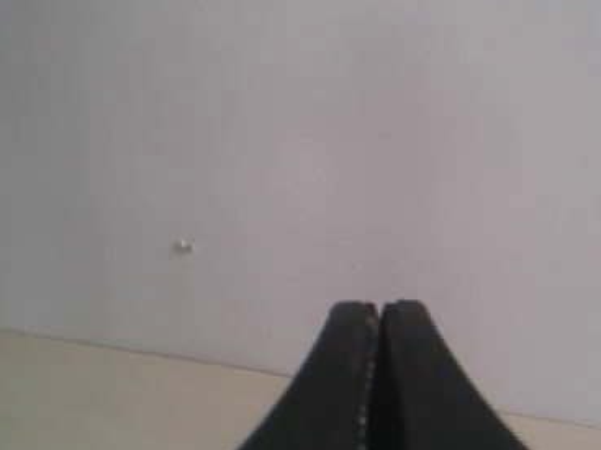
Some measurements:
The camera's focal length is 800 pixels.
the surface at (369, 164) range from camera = 65.3 cm.
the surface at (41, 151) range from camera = 78.5 cm.
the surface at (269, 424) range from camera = 8.7 cm.
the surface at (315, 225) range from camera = 69.8 cm.
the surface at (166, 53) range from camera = 68.5 cm.
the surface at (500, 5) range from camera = 55.8 cm.
